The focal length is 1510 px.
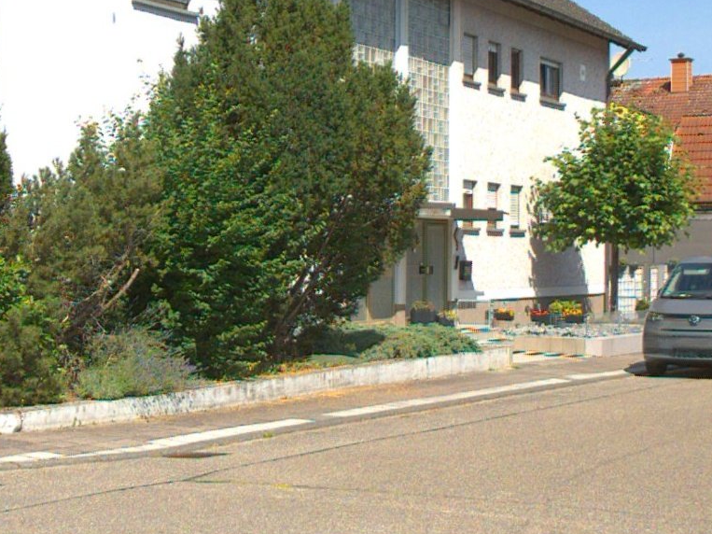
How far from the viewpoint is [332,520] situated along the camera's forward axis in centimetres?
940

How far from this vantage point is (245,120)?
1837cm

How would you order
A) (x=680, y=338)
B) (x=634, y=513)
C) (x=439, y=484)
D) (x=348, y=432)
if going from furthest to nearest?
(x=680, y=338)
(x=348, y=432)
(x=439, y=484)
(x=634, y=513)

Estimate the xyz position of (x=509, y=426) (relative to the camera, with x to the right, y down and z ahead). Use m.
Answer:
(1.58, 1.56, 15.79)

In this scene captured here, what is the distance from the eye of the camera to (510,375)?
74.2ft

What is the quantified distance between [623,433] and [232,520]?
21.8 ft

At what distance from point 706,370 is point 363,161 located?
9.75 meters

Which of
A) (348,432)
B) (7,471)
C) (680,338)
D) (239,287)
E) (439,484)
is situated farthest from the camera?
(680,338)

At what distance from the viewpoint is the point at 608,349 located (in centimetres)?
2865

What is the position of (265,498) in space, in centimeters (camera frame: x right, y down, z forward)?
(-61, 150, 1023)

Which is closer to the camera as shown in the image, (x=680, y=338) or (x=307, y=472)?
(x=307, y=472)

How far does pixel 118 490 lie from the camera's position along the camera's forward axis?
10.6 metres

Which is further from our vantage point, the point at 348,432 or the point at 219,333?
the point at 219,333

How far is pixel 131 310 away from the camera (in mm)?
17301

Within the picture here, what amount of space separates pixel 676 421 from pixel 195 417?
5.11 meters

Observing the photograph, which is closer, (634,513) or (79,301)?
(634,513)

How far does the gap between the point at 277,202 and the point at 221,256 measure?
1033 millimetres

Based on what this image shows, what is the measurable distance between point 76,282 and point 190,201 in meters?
2.18

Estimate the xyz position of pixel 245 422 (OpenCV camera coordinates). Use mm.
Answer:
(-1128, 1526, 15470)

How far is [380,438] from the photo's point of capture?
47.4 ft

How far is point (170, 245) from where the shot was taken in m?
16.9

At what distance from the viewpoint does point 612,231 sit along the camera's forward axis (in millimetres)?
32603

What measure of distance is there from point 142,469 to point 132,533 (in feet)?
10.5
